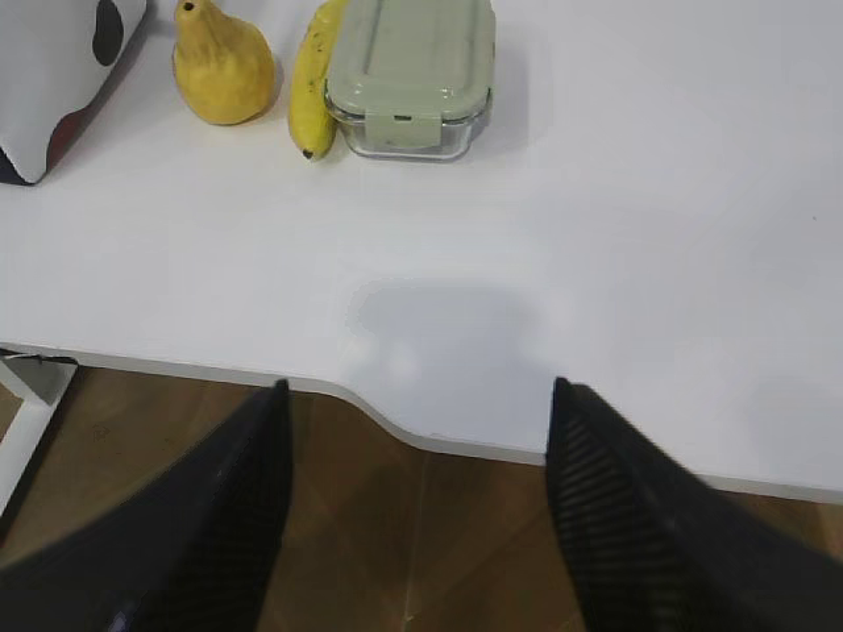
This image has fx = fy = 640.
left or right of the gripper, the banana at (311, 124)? Left
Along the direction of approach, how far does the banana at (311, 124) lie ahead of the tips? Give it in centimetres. ~34.5 cm
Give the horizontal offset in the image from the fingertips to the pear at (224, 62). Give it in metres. 0.125 m to the left
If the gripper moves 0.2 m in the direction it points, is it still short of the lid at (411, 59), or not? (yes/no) Yes
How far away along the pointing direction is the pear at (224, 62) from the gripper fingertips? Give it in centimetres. ~37.4 cm
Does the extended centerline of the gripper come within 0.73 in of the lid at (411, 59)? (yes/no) No
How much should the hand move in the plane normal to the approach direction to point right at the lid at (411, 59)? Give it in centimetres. 0.2 cm to the right and 3.7 cm up
